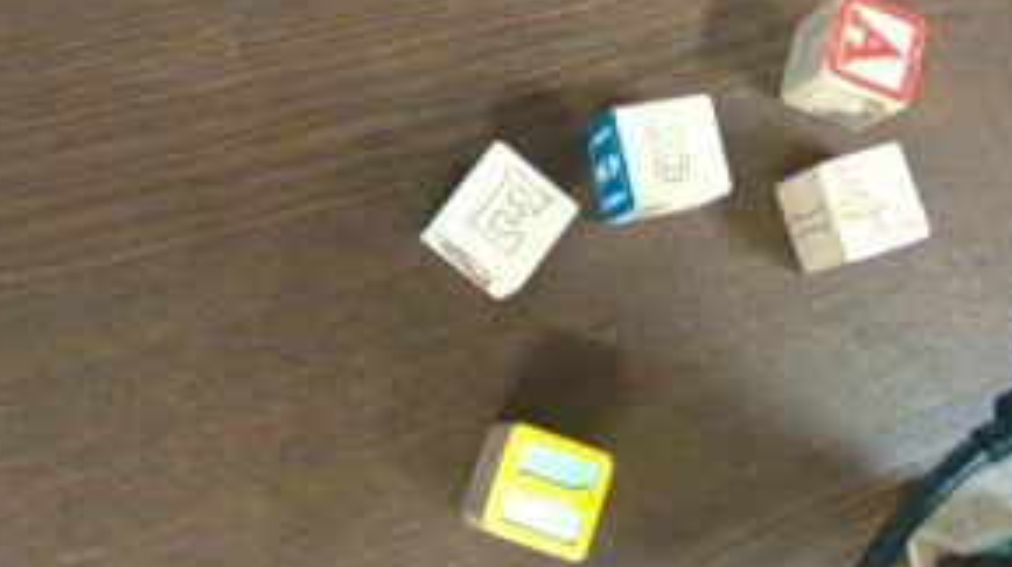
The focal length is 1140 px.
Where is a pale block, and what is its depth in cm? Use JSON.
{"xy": [498, 222], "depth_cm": 31.6}
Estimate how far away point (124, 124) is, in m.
0.328
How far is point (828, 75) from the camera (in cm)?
34.8
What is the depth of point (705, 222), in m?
0.363
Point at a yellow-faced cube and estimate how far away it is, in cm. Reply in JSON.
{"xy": [541, 481], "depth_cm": 30.7}
